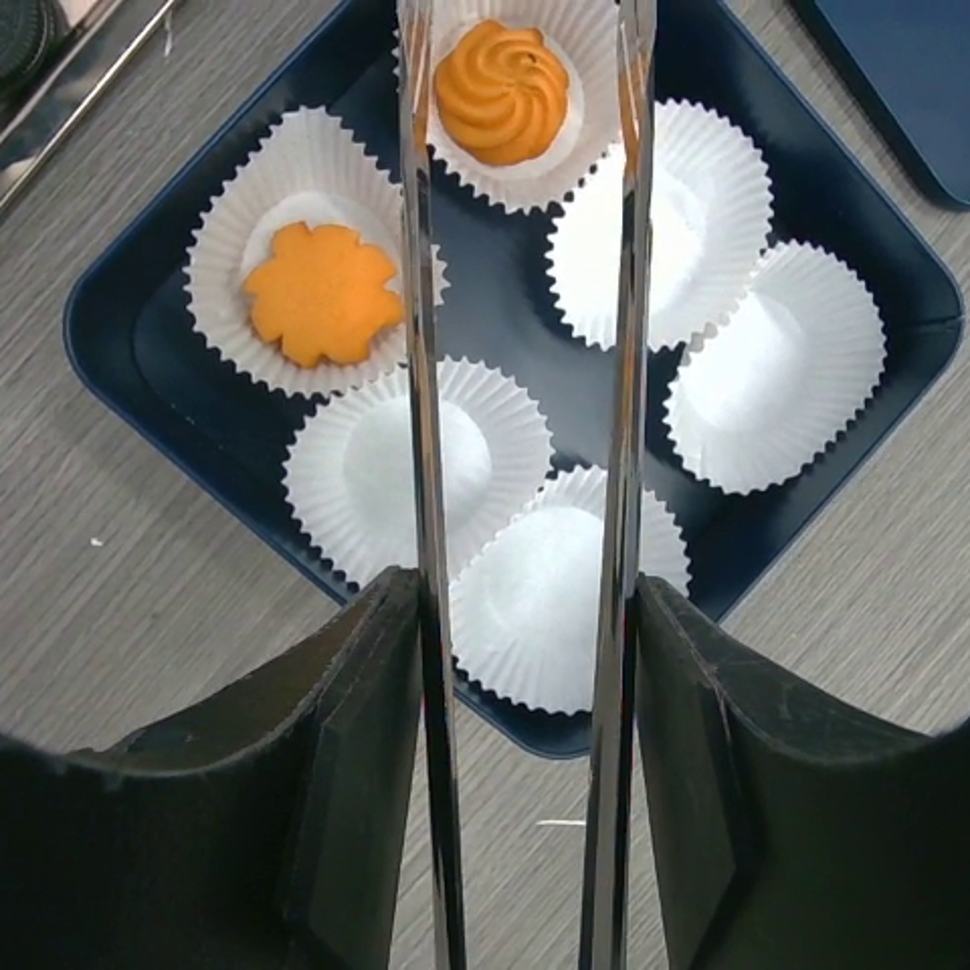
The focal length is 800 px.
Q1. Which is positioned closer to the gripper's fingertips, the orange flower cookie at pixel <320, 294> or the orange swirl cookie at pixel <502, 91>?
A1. The orange flower cookie

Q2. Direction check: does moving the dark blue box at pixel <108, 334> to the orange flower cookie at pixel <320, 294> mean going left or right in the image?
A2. Right

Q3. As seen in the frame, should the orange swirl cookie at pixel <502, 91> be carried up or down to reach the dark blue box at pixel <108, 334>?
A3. Down

